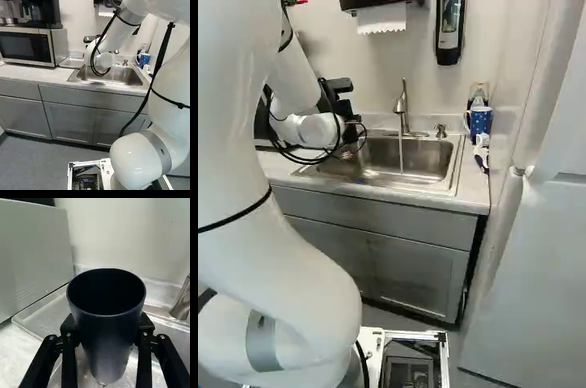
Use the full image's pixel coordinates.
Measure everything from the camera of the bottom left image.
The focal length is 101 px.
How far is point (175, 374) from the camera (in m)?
0.082
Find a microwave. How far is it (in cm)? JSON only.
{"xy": [19, 256], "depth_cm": 28.1}
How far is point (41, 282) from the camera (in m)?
0.361
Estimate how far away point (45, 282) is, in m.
0.376
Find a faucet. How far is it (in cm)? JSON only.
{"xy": [188, 297], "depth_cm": 29.6}
